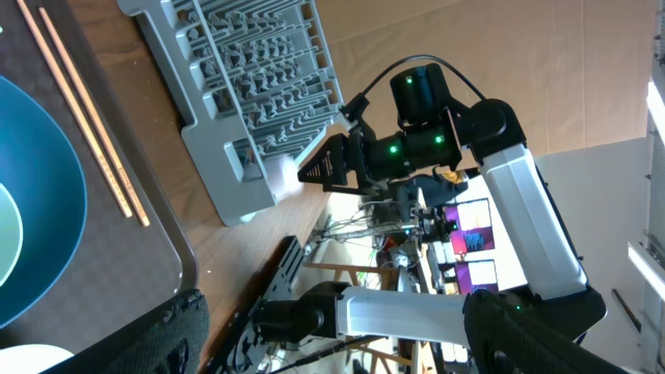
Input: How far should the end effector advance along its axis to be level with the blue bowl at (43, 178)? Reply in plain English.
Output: In the pointing direction, the distance still to close between the jaws and the blue bowl at (43, 178) is 19.1 centimeters.
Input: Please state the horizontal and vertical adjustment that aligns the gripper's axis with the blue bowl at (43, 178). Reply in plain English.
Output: To center the blue bowl at (43, 178) on the tool axis, the gripper moves 25.3 centimeters left and 4.8 centimeters down.
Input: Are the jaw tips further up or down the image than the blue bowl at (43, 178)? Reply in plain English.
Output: In the image, the jaw tips appear further down.
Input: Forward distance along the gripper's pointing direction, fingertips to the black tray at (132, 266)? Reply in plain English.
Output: The approach depth from the fingertips to the black tray at (132, 266) is about 22.4 centimeters.
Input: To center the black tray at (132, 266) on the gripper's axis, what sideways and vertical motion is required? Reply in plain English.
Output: The in-plane displacement from the gripper axis to the black tray at (132, 266) amounts to 22.5 centimeters left and 17.1 centimeters down.
